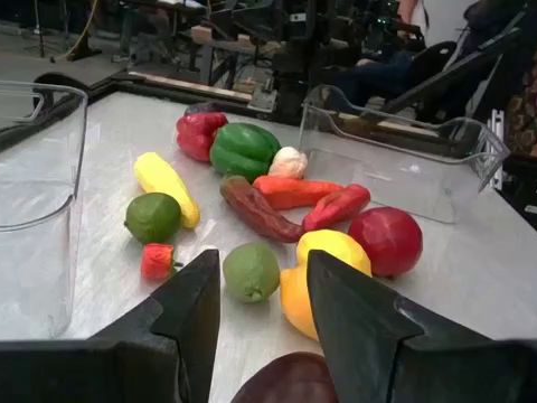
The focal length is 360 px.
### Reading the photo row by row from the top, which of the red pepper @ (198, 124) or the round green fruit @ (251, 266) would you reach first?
The red pepper

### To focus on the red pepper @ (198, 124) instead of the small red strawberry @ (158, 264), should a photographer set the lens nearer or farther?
Farther

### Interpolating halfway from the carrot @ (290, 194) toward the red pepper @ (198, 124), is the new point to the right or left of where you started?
Left

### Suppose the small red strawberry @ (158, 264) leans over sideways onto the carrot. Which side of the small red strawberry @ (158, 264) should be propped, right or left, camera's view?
Right

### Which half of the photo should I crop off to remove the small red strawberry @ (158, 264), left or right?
Left

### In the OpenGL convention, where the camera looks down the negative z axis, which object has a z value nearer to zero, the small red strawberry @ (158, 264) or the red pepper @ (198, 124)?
The small red strawberry

